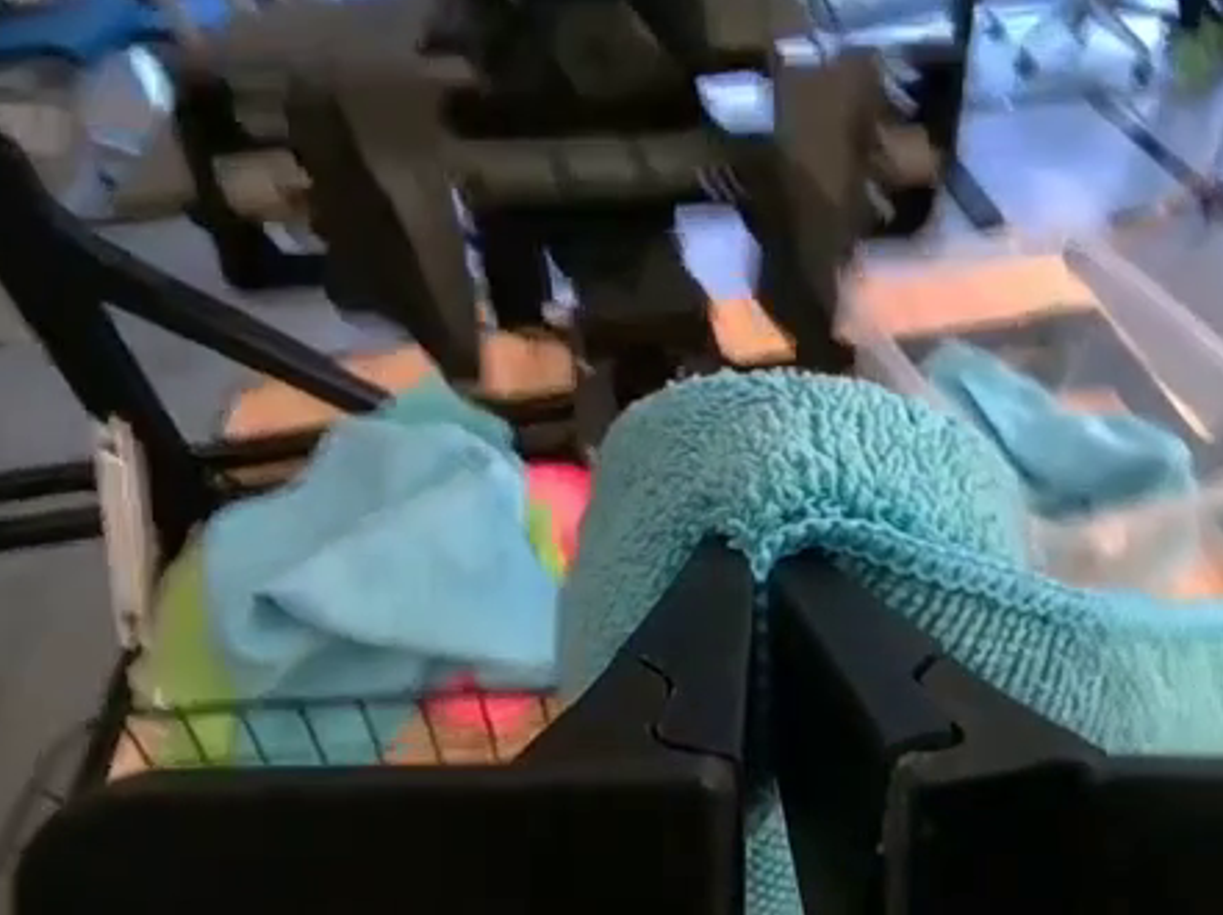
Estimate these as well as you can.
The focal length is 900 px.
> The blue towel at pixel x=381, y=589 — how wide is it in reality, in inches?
~7.5 inches.
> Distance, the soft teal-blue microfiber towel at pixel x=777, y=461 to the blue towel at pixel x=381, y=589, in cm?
~43.7 centimetres.
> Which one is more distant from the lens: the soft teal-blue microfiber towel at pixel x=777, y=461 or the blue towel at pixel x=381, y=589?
The blue towel.
